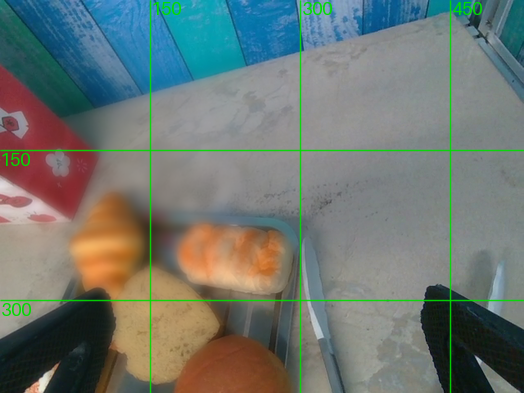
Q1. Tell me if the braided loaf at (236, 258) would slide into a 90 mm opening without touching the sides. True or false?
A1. true

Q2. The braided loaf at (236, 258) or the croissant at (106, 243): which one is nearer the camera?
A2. braided loaf

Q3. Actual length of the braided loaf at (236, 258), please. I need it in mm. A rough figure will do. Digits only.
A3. 114

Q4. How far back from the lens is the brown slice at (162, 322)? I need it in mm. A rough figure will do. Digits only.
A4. 301

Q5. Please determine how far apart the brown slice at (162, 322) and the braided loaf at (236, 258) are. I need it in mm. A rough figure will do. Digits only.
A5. 97

